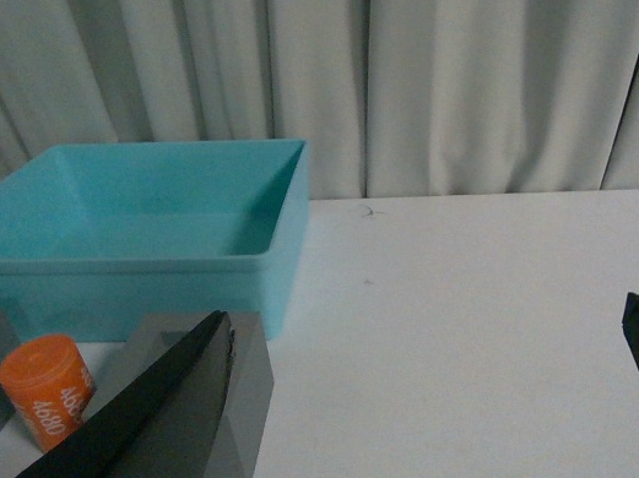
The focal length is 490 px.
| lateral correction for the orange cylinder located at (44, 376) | 9 in to the left |
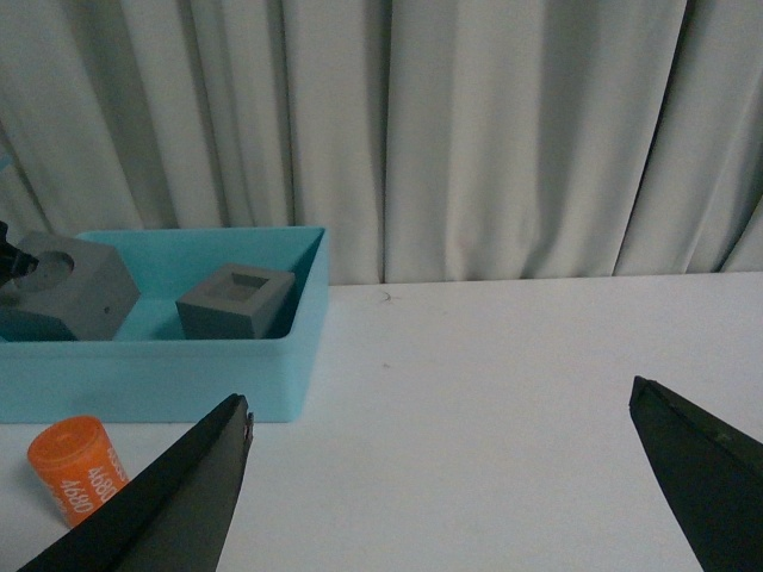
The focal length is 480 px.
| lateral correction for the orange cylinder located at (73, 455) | 9 in to the left |
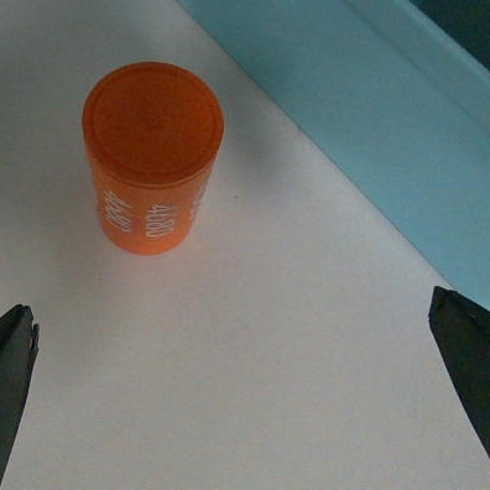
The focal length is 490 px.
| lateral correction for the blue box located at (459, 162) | 4 in to the right |
